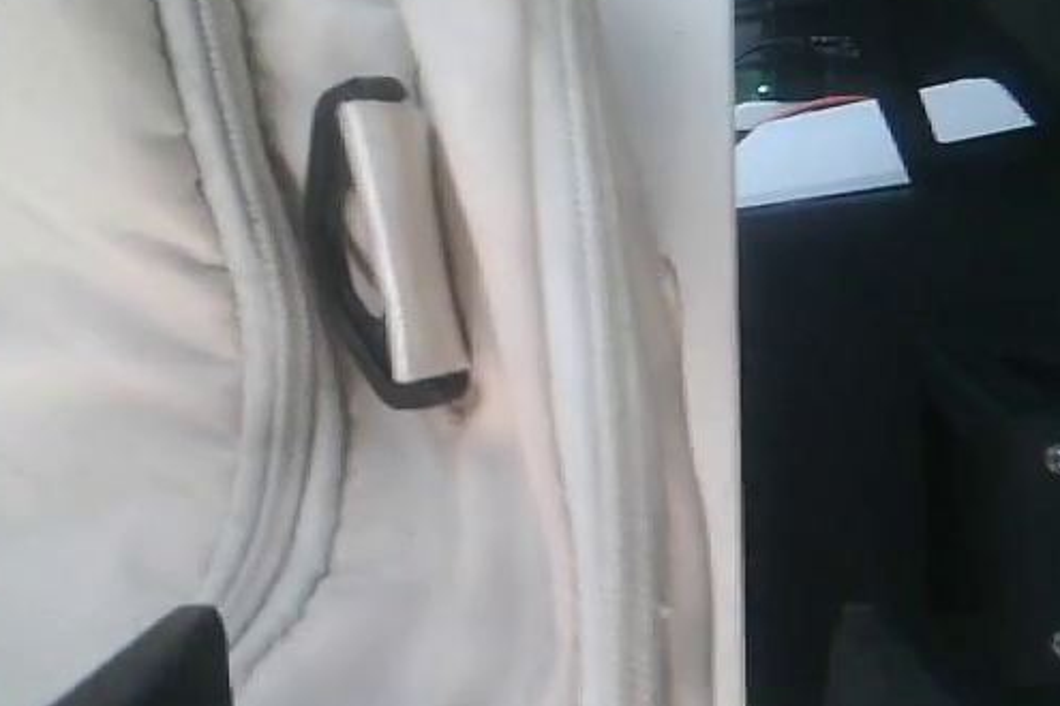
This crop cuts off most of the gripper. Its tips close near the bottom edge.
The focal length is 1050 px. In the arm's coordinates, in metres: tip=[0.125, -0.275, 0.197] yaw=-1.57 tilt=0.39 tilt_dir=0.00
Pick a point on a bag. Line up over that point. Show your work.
Bag: pixel (255, 296)
Spot straight below the gripper: (528, 644)
Offset right in the image ≈ -0.044 m
Offset up in the image ≈ 0.050 m
Image right, in the arm's axes = (cos(yaw), sin(yaw)) = (cos(-1.57), sin(-1.57)) = (0.001, -1.000)
Image up, in the arm's axes = (-sin(yaw), cos(yaw)) = (1.000, 0.001)
Move = offset right × image right + offset up × image up = -0.044 × (0.001, -1.000) + 0.050 × (1.000, 0.001) = (0.050, 0.044) m
Goal = tip + move = (0.125, -0.275) + (0.050, 0.044) = (0.175, -0.231) m
Length of the move = √(0.050² + 0.044²) = 0.067 m
Already lined up (within 0.02 m)? 0.067 ≥ 0.02, so no
